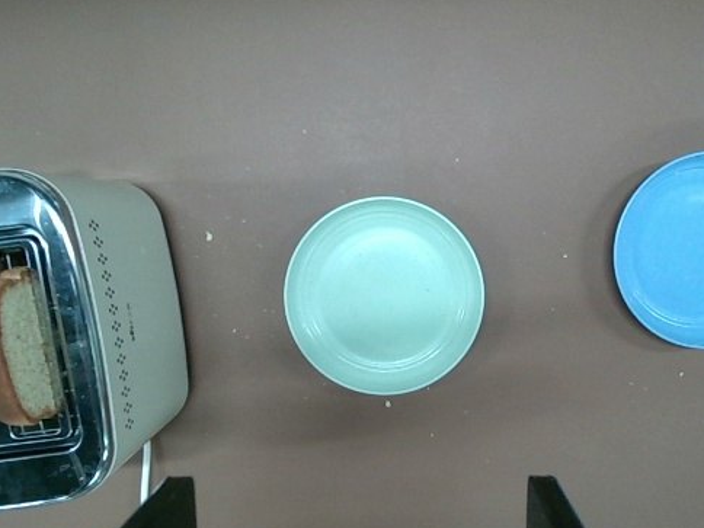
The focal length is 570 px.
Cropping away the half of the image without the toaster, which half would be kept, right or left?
Left.

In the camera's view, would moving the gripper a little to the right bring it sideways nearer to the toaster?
No.

